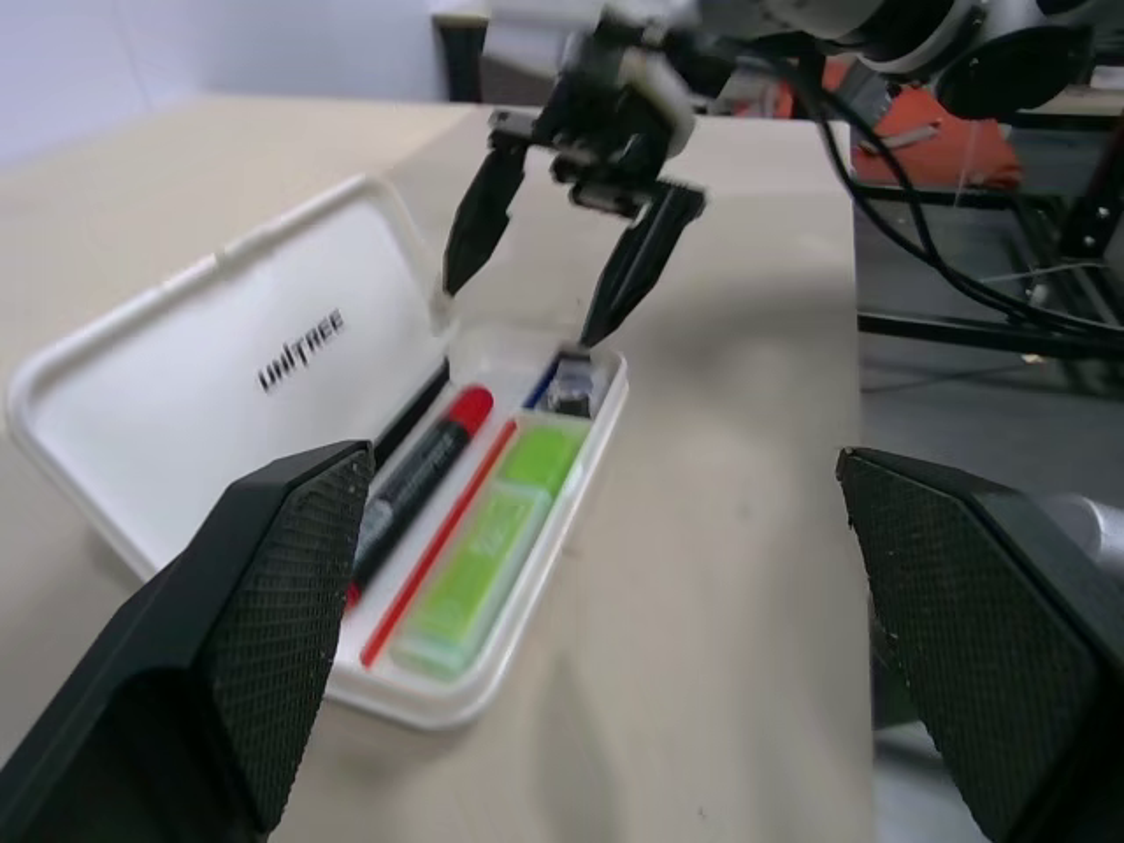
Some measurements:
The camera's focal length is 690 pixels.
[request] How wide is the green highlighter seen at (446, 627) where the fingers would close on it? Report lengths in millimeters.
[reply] Edge to edge, the green highlighter seen at (446, 627) spans 24 mm.
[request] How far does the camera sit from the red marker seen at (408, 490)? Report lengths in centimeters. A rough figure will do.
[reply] The distance from the camera to the red marker seen at (408, 490) is 26 cm.
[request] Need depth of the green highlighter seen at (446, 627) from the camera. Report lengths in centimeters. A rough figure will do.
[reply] The green highlighter seen at (446, 627) sits 22 cm from the camera.
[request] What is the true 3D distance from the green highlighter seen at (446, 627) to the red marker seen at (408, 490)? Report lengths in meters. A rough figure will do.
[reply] The green highlighter seen at (446, 627) and the red marker seen at (408, 490) sit about 0.06 m from each other.
